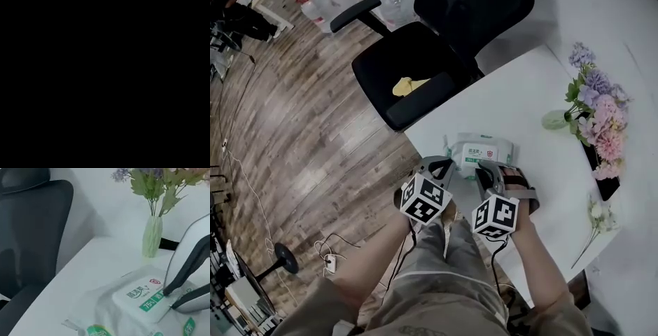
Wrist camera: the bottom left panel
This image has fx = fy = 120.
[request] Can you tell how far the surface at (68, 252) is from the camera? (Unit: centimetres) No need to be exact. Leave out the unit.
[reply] 68
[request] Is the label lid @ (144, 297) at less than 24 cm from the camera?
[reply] yes
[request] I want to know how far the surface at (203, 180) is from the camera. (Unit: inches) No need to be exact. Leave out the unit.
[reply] 9
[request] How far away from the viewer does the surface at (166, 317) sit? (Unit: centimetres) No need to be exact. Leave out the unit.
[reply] 11
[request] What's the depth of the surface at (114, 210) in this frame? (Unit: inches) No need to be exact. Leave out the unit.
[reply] 22
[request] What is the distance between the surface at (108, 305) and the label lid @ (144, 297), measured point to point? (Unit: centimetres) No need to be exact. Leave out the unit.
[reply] 5
